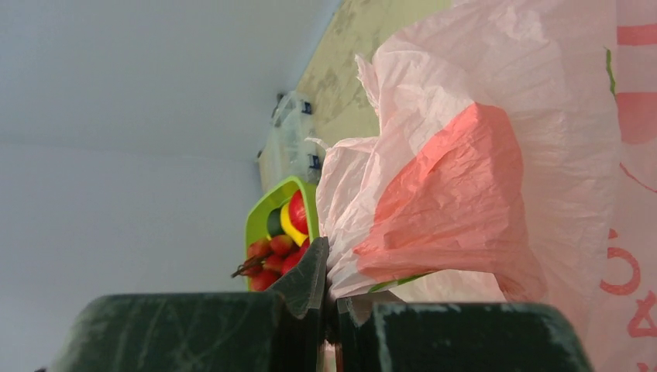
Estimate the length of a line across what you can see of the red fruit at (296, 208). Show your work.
Real size ≈ 6.3 cm
Opposite edges: (294, 193), (300, 231)
Size in the image = sqrt((300 - 294)^2 + (231 - 193)^2) = 38 px
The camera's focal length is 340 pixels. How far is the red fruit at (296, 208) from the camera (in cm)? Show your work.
Distance = focal length * real size / size in the image = 340 * 6.3 / 38 = 56.4 cm
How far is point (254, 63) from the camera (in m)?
0.708
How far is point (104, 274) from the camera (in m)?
0.730
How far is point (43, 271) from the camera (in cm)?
68.5
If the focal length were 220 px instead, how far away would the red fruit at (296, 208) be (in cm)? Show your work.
Distance = focal length * real size / size in the image = 220 * 6.3 / 38 = 36.5 cm
